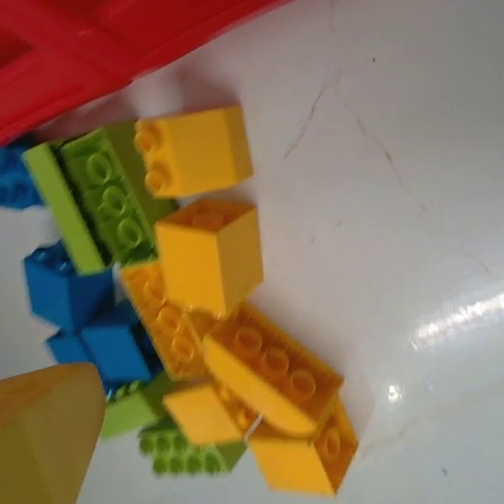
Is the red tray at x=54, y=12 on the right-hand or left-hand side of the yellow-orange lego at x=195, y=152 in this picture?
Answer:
left
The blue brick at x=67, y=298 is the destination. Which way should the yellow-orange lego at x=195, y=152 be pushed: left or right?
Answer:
left
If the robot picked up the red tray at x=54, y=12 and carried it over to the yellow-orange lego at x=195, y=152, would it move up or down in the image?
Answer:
down
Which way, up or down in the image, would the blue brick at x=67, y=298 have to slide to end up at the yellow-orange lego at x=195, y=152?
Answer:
up
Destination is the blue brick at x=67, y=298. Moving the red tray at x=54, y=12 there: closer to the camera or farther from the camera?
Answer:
farther
